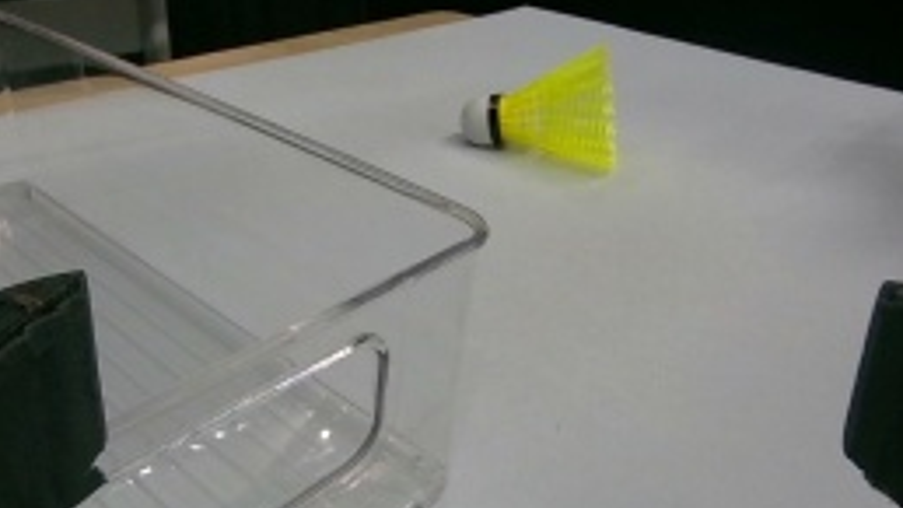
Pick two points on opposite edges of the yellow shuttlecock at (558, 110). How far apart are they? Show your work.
True span ≈ 7.8 cm
Opposite edges: (463, 110), (614, 110)
Span in pixels = 614 - 463 = 151 px
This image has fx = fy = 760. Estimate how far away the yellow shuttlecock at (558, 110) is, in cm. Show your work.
Depth = focal length · true span / span in pixels = 760 · 7.8 / 151 = 39.3 cm
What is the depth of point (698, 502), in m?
0.208
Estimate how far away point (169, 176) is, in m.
0.255
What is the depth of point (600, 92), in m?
0.387
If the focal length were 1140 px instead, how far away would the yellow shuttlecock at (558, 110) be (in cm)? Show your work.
Depth = focal length · true span / span in pixels = 1140 · 7.8 / 151 = 58.9 cm
